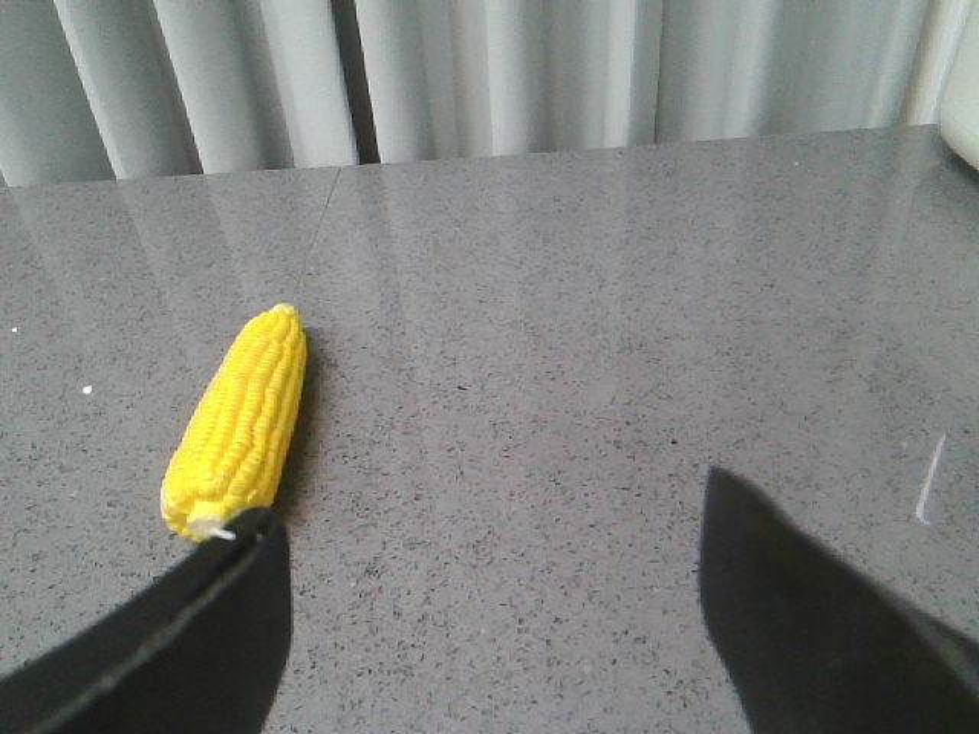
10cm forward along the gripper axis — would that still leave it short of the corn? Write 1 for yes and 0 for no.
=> 1
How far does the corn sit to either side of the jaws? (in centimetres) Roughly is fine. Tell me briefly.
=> Roughly 12cm to the left.
